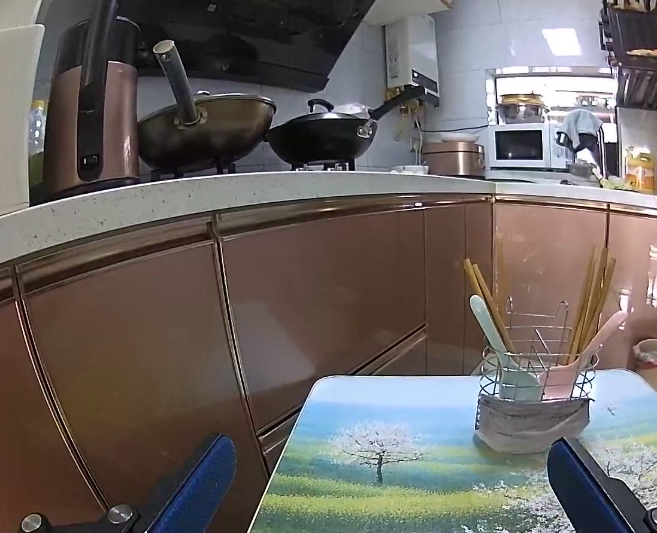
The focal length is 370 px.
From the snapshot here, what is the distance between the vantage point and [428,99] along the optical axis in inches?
68.64

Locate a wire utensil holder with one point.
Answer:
[536,392]

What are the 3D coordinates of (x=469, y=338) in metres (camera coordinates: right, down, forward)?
(0.491, 0.245, 1.203)

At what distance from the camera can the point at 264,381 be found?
0.53 metres

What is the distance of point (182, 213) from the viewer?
0.41m

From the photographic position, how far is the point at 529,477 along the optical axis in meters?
0.32

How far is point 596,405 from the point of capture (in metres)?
0.41

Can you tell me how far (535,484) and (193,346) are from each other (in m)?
0.44

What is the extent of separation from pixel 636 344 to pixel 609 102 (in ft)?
4.25

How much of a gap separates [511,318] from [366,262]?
926 millimetres

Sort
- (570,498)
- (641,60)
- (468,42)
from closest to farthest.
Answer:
(570,498) < (641,60) < (468,42)

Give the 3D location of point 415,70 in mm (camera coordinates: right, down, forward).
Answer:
(376, -974, 1586)

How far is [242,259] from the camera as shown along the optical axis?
493mm

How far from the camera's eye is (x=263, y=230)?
516 mm

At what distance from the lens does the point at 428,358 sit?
3.116 feet

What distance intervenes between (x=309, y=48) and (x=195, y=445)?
1184 mm

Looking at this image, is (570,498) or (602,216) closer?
(570,498)

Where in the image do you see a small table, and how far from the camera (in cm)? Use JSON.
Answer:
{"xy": [426, 524], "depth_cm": 28.3}

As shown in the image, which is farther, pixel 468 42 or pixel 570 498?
pixel 468 42
